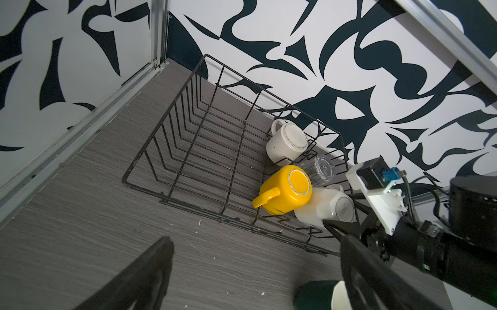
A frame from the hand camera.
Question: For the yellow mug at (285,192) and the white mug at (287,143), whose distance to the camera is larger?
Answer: The white mug.

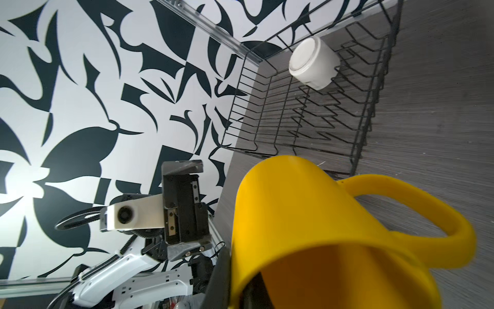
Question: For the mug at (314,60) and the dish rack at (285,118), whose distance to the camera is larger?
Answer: The dish rack.

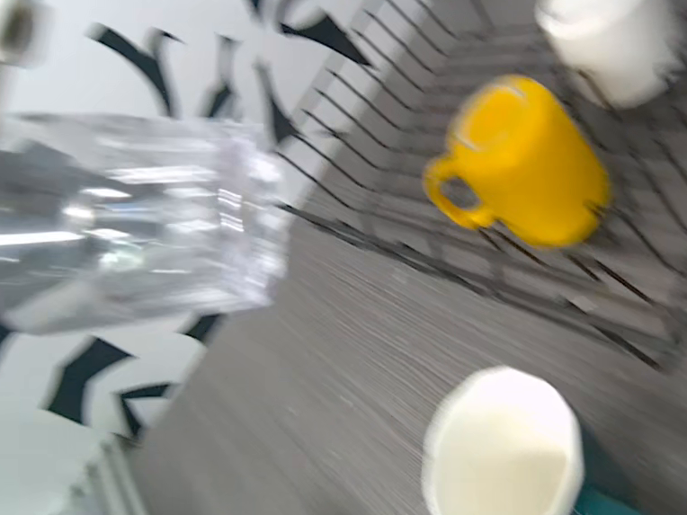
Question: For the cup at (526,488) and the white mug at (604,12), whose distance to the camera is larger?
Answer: The white mug.

